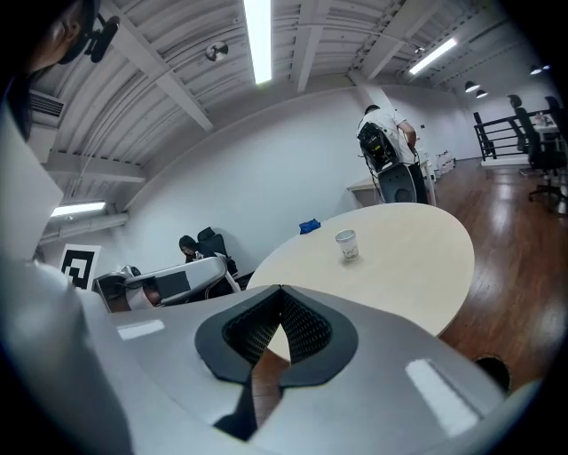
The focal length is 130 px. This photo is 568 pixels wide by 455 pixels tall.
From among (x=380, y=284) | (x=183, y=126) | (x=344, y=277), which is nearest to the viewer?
(x=380, y=284)

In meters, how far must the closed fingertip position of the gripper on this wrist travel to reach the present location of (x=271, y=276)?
0.507

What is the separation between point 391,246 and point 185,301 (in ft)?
1.717

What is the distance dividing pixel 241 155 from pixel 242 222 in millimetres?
1017

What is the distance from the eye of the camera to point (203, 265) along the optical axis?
118 mm

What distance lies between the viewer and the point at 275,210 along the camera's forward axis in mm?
2020

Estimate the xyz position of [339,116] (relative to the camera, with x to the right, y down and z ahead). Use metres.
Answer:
(0.884, -1.767, 1.783)

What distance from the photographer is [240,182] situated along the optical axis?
1913 millimetres

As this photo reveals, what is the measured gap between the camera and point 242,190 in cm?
194.0

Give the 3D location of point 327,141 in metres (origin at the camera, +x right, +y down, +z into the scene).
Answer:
(0.656, -1.283, 1.857)

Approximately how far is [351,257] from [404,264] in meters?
0.170

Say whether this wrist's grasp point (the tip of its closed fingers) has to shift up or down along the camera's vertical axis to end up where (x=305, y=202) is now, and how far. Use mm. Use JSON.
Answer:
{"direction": "up", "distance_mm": 386}

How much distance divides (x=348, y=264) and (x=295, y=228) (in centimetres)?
167.2

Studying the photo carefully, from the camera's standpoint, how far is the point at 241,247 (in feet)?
6.882

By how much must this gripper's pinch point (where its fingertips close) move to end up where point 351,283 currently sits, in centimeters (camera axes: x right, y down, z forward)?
(18.7, 11.2, 22.5)

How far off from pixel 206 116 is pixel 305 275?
225.7 centimetres

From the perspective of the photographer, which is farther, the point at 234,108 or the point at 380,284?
the point at 234,108

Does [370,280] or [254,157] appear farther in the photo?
[254,157]

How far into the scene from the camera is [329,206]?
2043mm

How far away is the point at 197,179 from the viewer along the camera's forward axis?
184.7cm

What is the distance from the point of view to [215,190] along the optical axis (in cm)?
190.6

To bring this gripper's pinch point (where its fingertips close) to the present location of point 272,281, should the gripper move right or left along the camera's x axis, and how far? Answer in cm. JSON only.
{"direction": "left", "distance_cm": 5.1}

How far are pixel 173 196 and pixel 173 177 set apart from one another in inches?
12.94

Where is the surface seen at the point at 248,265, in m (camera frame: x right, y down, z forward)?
(-0.619, 0.693, 2.155)

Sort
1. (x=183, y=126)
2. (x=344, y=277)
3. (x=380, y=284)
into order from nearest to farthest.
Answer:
(x=380, y=284), (x=344, y=277), (x=183, y=126)

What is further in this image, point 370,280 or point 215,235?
point 215,235

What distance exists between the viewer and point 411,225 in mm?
408
